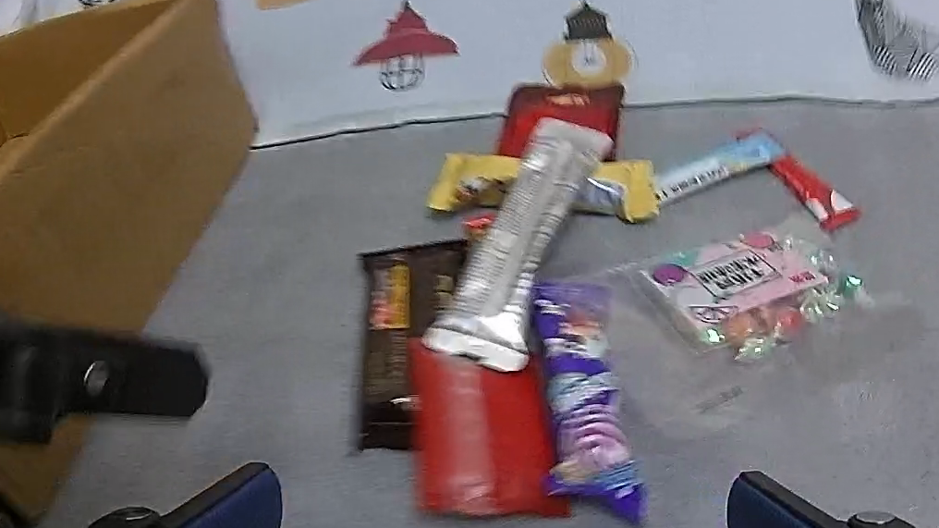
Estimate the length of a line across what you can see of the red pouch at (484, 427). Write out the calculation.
True size ≈ 5.2 cm
Endpoints: (413, 432), (548, 424)
Size in the image = √((548 - 413)² + (432 - 424)²) = 135 px
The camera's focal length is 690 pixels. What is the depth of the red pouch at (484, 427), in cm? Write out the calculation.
Distance from the camera = focal length × true size / size in the image = 690 × 5.2 / 135 = 26.6 cm
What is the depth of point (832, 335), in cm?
28.9
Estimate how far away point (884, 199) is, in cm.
35.2
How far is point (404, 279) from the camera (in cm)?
33.0
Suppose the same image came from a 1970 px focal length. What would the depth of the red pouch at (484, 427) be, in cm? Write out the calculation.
Distance from the camera = focal length × true size / size in the image = 1970 × 5.2 / 135 = 75.9 cm
